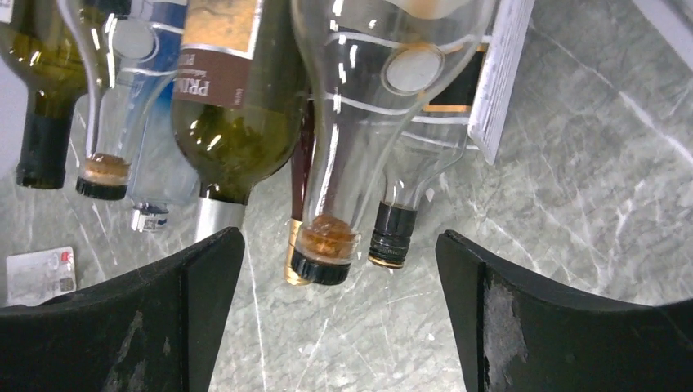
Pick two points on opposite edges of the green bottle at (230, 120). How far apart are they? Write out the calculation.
Actual size ≈ 7.1 cm
Edges: (171, 120), (301, 120)
Size in the image = 301 − 171 = 130 px
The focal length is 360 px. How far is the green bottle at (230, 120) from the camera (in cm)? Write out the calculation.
Depth = focal length × actual size / size in the image = 360 × 7.1 / 130 = 19.7 cm
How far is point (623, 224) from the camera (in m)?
0.250
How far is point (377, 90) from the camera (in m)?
0.150
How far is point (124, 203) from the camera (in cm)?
46.0
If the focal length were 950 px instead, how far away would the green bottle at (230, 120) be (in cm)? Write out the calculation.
Depth = focal length × actual size / size in the image = 950 × 7.1 / 130 = 51.9 cm
